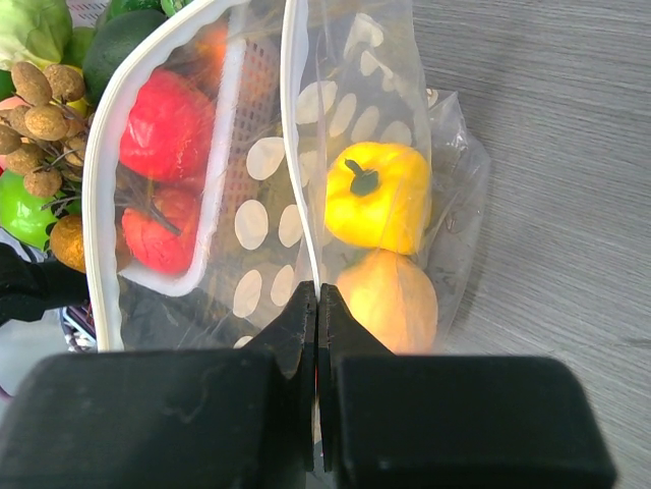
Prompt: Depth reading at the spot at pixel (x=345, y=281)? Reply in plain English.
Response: Seen from the camera, the spot at pixel (x=345, y=281) lies at a depth of 18.3 cm.

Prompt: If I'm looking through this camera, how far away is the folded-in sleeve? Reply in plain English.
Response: I can't see the folded-in sleeve here.

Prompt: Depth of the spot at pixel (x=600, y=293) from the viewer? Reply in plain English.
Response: The spot at pixel (x=600, y=293) appears at a camera distance of 27.2 cm.

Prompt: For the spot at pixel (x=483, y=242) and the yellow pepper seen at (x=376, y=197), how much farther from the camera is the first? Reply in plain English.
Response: Taking the yellow pepper seen at (x=376, y=197) as the reference, the spot at pixel (x=483, y=242) is farther away by 12.9 cm.

